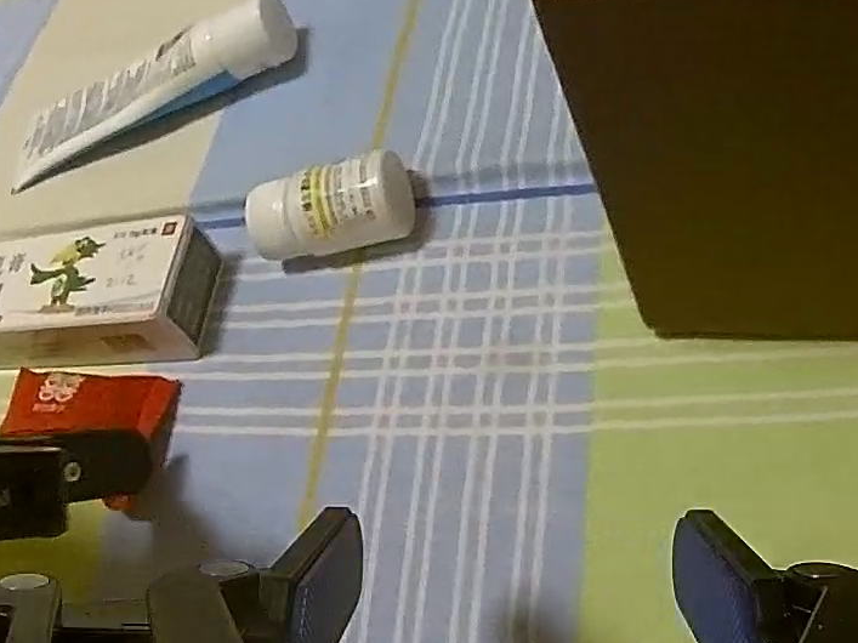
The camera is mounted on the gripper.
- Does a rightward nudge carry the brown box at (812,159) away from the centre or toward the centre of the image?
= away from the centre
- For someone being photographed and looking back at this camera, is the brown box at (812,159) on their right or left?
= left
